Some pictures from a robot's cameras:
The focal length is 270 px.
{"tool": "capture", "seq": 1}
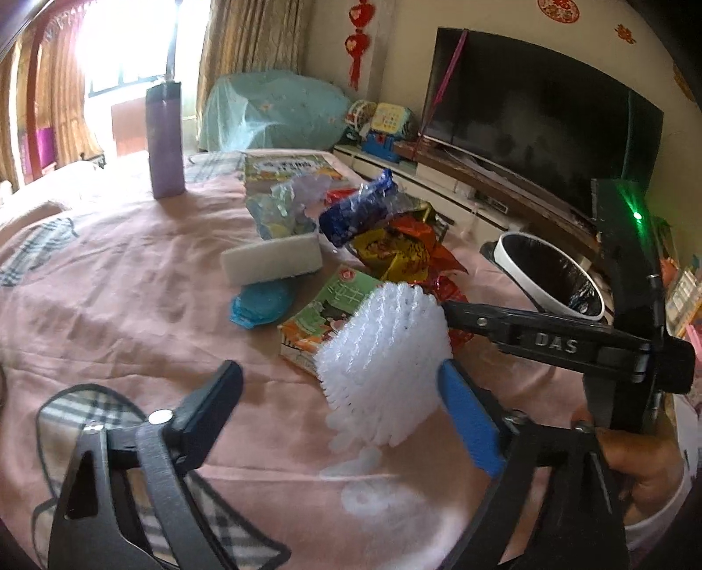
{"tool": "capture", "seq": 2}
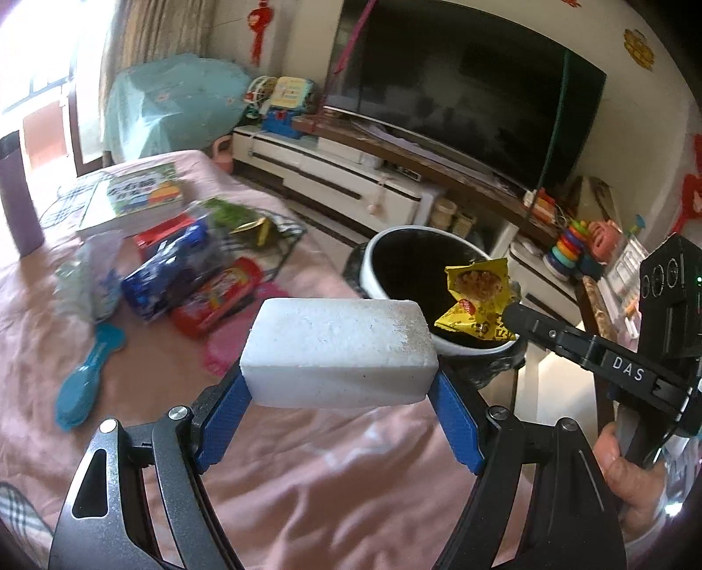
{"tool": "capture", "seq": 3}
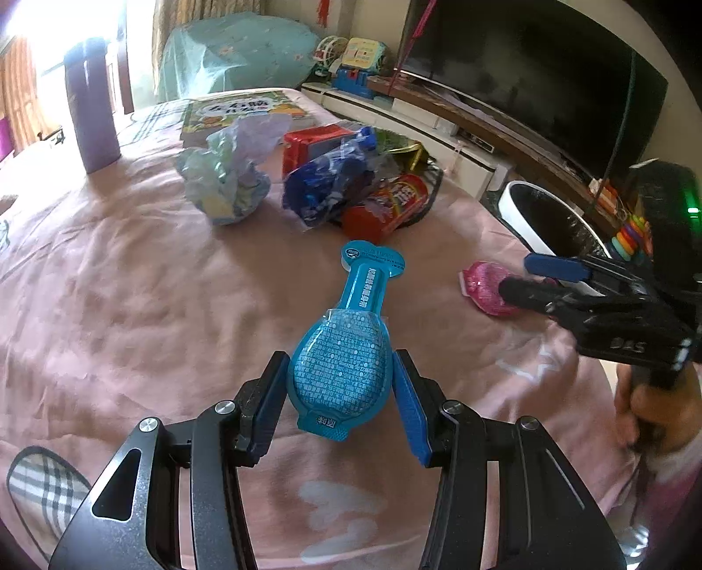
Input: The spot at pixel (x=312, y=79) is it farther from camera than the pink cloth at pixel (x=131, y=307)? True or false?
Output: True
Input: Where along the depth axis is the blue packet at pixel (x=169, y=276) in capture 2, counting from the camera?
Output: 19.2 cm
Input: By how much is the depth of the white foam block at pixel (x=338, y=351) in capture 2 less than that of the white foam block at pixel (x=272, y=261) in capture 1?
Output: 10.0 cm
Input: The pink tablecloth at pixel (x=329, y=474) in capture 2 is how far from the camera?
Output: 14.4 cm
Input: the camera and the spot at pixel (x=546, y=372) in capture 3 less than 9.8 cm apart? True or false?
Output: False
